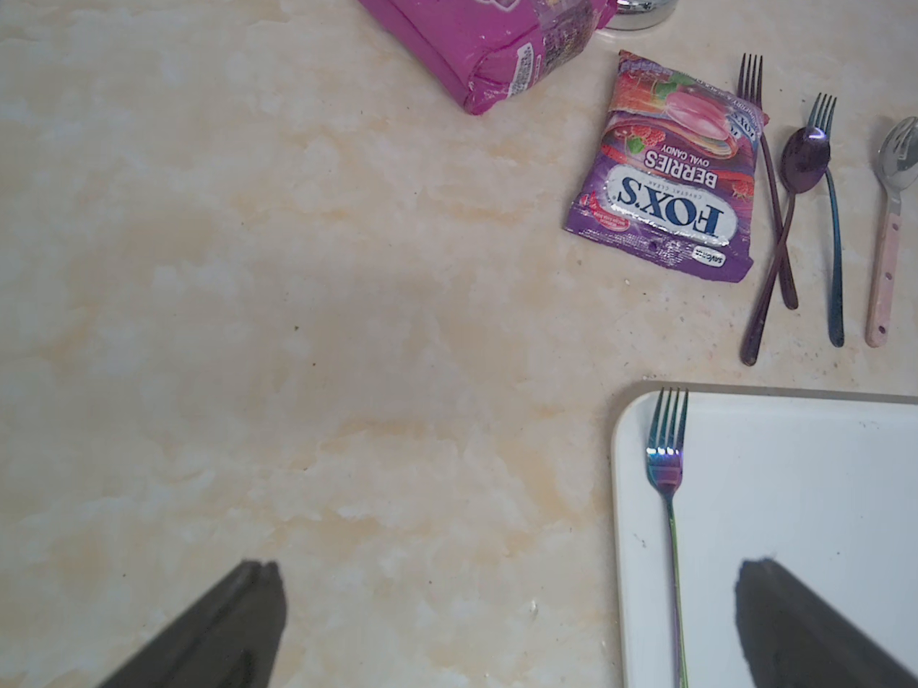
> Which way is the blue fork seen at (672,407), left or right of the gripper jaws?
Right.
> Ignoring left-right and up-down, how far ahead of the fingers along the tool axis is the pink handle seen at (888,247)? [centimeters]
Approx. 29 cm.
> Can you see if the pink handle seen at (888,247) is left of the fingertips? True or false?
False.
